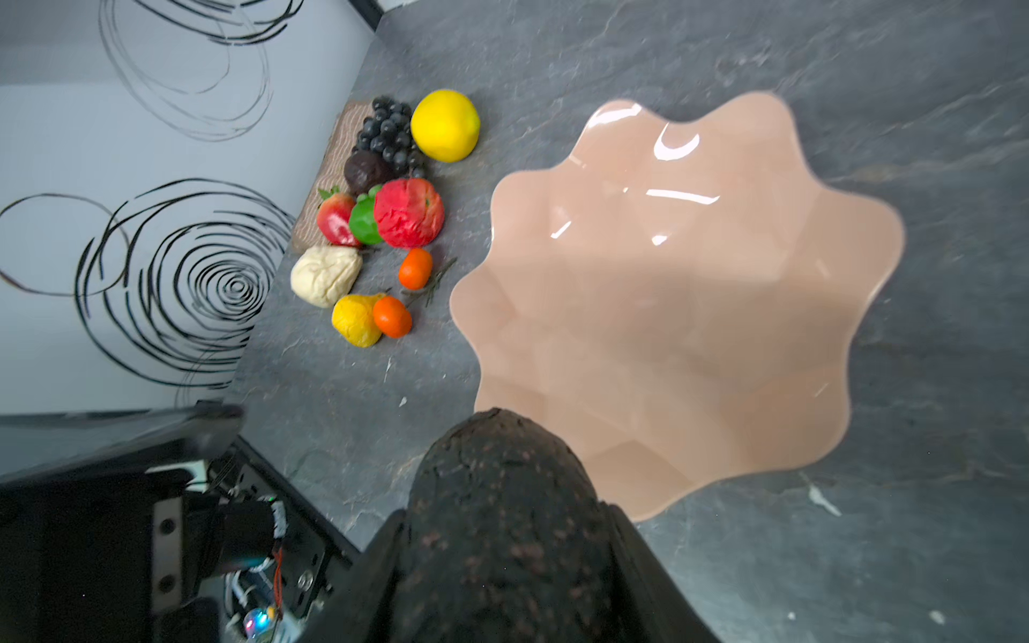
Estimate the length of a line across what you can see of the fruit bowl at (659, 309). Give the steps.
Real span ≈ 24.4 cm
Opposite edges: (514, 173), (849, 410)
Span in the image = √((849 − 514)² + (410 − 173)²) = 410 px
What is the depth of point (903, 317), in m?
0.202
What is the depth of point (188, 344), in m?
0.569
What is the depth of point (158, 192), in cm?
51.3
